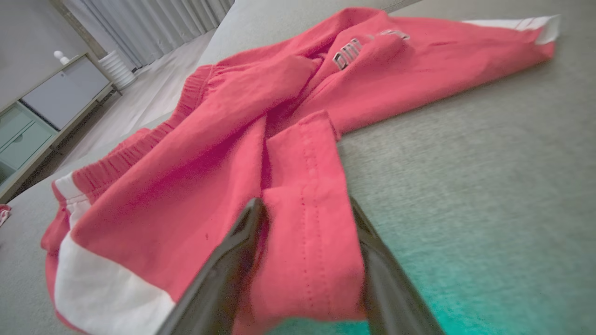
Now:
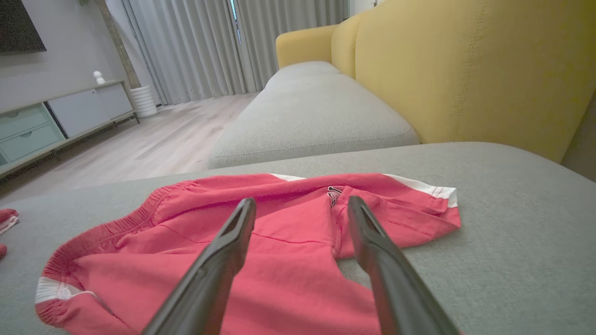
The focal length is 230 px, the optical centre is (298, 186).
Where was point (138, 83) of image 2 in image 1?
[104, 51]
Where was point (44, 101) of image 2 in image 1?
[19, 99]
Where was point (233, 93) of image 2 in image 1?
[205, 30]
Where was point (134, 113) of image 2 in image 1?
[113, 86]
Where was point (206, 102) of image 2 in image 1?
[179, 50]
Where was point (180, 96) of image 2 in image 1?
[151, 51]
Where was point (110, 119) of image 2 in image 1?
[91, 99]
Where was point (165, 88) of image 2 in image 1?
[133, 48]
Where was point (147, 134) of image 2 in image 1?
[132, 103]
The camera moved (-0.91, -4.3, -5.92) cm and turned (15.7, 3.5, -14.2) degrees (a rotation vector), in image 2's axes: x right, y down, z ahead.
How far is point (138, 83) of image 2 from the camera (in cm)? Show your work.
In image 1: (104, 51)
Lens distortion: too large to triangulate
Depth ≈ 280.1 cm
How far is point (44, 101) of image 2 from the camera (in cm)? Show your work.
In image 1: (19, 99)
Lens distortion: too large to triangulate
Depth ≈ 165.3 cm
